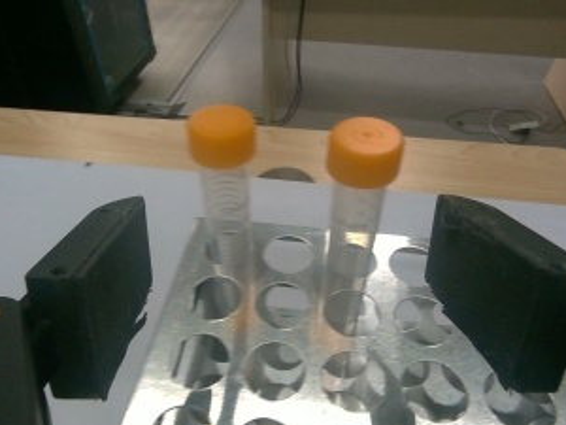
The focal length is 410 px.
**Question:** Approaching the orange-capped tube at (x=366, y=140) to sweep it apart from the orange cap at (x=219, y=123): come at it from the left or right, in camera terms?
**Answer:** left

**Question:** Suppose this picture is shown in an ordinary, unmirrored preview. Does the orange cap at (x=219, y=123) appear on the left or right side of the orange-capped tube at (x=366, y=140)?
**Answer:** left

